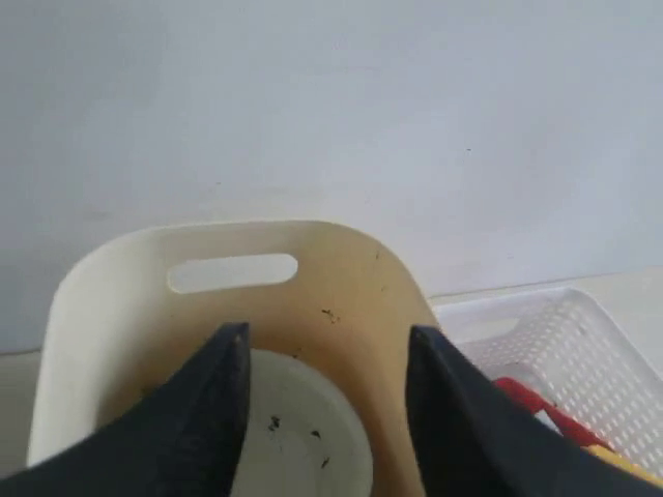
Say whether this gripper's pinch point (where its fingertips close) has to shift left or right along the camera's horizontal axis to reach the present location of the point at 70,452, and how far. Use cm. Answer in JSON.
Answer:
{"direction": "left", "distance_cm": 3.5}

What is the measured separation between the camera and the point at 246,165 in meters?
0.305

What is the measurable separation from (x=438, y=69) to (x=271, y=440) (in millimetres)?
258

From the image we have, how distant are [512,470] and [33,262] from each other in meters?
0.317

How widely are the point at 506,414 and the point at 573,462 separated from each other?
0.014 m

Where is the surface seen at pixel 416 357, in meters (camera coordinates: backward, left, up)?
(-0.115, -0.020, -0.030)

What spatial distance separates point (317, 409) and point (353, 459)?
0.043 meters

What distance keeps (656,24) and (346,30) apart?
0.202m

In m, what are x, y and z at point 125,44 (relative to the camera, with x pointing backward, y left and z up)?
(-0.238, 0.094, 0.084)

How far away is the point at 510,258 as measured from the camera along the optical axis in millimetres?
459

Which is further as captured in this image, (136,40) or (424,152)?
(424,152)

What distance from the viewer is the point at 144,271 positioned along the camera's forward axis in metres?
0.277

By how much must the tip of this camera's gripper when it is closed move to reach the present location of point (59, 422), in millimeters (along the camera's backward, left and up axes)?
(-87, 110, -48)

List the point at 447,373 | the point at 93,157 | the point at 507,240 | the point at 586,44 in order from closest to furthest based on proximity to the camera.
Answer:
the point at 447,373
the point at 93,157
the point at 586,44
the point at 507,240

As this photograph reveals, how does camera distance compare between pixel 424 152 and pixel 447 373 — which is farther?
pixel 424 152

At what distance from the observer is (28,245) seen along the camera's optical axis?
0.301 meters

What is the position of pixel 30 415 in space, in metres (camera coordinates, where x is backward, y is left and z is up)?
(-0.328, 0.191, -0.121)

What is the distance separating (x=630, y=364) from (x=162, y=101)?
33.6 centimetres

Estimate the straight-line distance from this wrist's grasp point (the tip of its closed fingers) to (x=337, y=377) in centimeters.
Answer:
24.7

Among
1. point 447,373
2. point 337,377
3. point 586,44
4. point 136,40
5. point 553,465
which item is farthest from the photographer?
point 337,377

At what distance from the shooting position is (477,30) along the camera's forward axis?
0.938 ft

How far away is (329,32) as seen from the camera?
262mm

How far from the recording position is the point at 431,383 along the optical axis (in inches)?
4.08

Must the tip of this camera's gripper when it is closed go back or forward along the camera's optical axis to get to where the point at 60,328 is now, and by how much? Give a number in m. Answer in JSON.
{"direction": "forward", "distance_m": 0.100}

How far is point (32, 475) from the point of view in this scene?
61 millimetres

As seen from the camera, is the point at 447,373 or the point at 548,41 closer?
the point at 447,373

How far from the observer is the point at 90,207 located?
295mm
